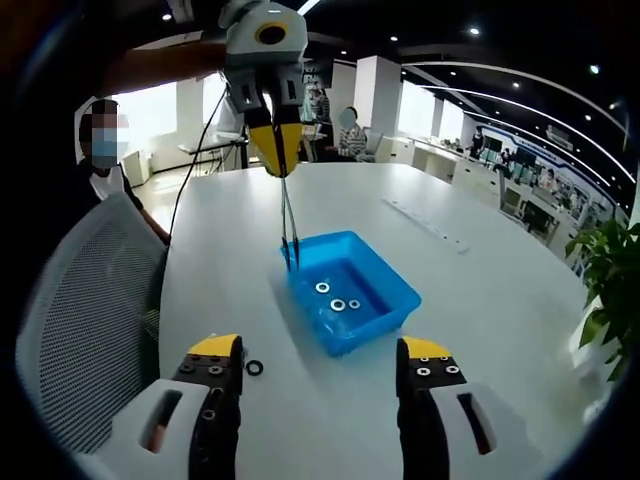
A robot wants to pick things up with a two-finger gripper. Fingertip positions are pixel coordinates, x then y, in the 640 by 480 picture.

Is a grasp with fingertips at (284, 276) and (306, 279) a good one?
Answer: Yes

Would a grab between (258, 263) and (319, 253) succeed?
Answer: No

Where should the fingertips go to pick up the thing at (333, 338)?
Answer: [[283, 303], [322, 294]]

